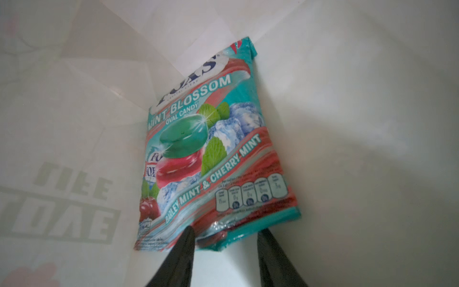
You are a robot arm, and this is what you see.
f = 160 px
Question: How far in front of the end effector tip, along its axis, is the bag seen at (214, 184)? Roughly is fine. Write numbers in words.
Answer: One inch.

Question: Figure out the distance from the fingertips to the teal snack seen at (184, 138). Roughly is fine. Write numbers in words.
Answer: Three inches.

